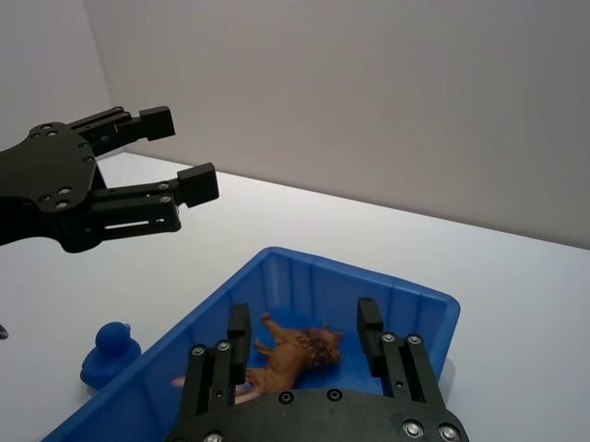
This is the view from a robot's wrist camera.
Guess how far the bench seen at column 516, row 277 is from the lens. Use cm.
39.1 centimetres or so.

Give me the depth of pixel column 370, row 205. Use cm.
It's 54.5 centimetres away.

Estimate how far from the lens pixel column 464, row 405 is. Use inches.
10.9 inches from the camera.

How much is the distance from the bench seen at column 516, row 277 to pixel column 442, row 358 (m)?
About 0.217 metres.

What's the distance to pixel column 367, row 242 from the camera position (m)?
It's about 0.470 metres away.

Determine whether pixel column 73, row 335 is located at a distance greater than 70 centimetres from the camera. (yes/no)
No

